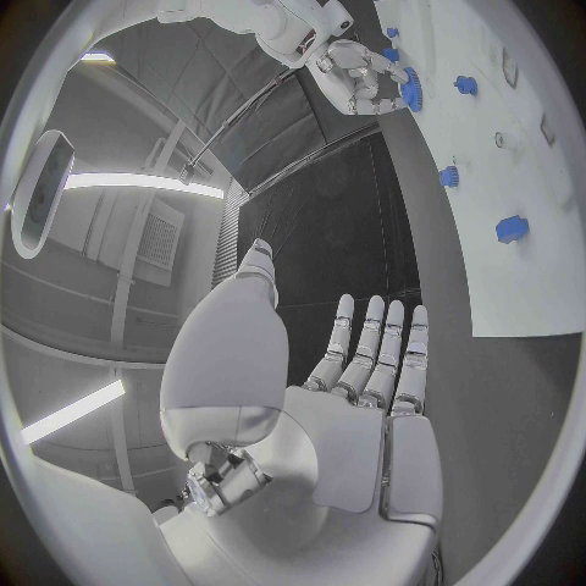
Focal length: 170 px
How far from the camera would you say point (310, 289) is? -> It's about 94.7 cm away.
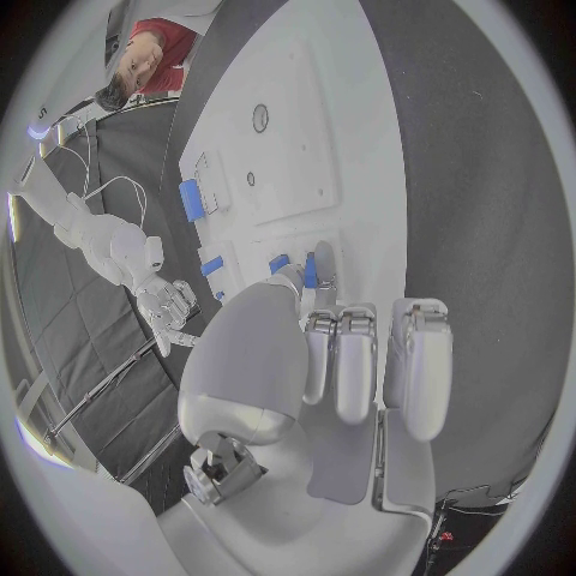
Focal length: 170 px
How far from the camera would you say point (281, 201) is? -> It's about 14.1 cm away.
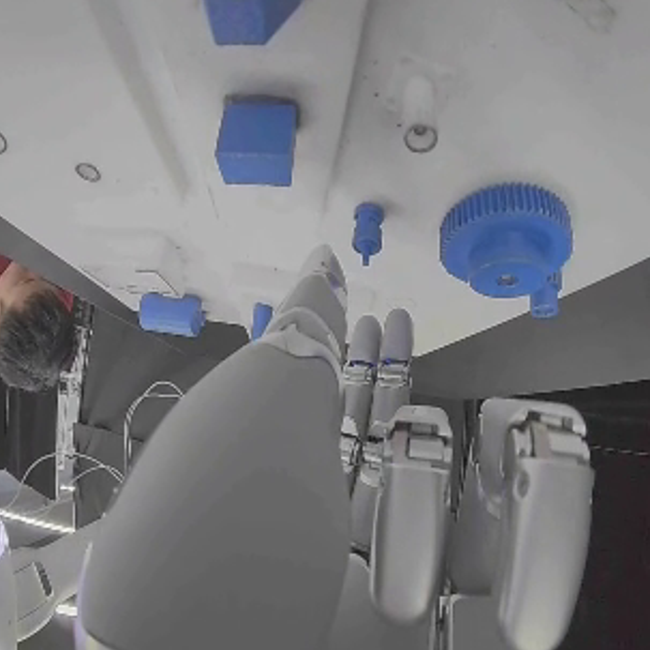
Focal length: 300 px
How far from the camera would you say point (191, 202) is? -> It's about 13.5 cm away.
